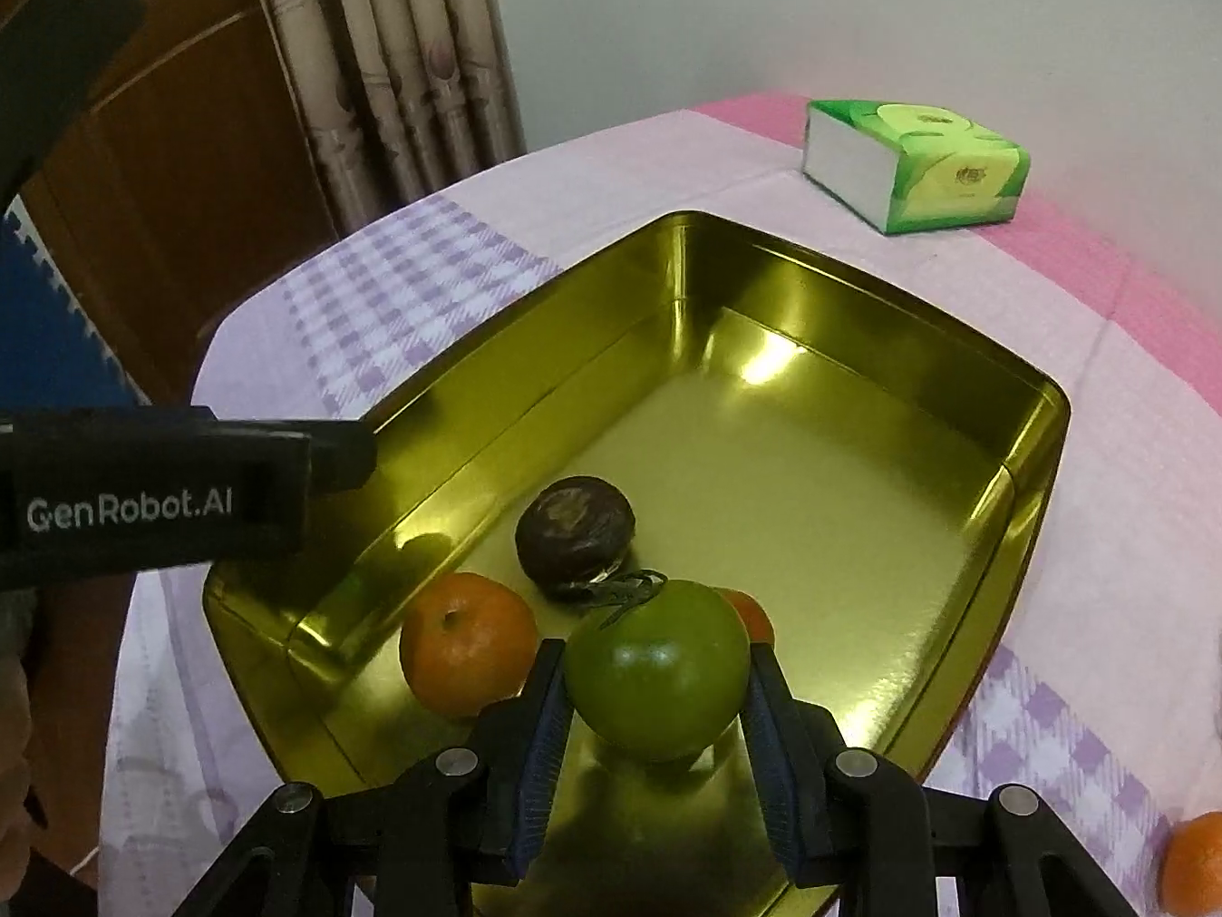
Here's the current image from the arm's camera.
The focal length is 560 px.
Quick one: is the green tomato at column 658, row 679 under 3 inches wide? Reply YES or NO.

YES

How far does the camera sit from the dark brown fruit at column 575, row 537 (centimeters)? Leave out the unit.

15.9

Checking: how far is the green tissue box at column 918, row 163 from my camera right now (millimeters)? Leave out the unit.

245

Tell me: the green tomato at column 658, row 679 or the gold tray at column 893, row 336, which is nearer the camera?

green tomato

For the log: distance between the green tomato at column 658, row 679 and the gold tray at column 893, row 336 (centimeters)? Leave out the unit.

16.2

